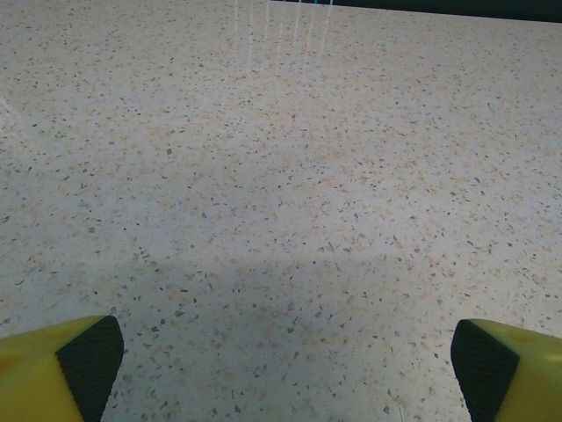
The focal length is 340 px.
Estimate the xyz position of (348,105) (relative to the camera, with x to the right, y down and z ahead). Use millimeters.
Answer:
(54, -84, 274)

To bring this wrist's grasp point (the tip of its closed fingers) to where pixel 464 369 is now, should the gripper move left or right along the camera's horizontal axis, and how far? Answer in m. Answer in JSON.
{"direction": "right", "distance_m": 0.046}

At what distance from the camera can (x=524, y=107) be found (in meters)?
0.299

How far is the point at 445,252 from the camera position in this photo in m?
0.197

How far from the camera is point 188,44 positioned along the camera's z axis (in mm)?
307

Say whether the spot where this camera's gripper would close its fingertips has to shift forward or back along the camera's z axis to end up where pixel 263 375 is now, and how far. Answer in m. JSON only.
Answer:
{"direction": "forward", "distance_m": 0.055}

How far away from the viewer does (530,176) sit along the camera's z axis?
9.64 inches

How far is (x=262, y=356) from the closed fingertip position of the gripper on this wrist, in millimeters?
68

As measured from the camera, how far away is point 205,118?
248mm

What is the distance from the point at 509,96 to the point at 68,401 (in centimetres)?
37.5

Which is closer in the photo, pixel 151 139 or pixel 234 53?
pixel 151 139

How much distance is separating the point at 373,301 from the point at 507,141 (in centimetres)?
19.0

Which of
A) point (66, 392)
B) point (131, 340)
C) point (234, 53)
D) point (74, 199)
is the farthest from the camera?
point (234, 53)

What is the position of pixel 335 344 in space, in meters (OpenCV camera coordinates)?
(0.026, 0.062, 0.159)

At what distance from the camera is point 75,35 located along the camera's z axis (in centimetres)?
29.9

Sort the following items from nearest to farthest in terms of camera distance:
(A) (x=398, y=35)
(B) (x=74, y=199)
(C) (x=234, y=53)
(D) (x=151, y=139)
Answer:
(B) (x=74, y=199), (D) (x=151, y=139), (C) (x=234, y=53), (A) (x=398, y=35)

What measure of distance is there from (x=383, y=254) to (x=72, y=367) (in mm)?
157

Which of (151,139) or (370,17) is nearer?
(151,139)

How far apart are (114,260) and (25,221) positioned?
5.7 centimetres

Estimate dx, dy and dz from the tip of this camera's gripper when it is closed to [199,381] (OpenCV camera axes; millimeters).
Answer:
(-36, 39, 51)

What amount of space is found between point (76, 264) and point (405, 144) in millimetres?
224

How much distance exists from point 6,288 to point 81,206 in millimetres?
54

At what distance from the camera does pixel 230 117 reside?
25.1 centimetres

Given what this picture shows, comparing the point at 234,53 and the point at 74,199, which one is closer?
the point at 74,199

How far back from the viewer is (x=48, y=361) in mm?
67

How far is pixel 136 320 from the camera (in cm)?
15.7

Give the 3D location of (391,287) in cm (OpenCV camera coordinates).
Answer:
(5.8, 4.1, 18.0)
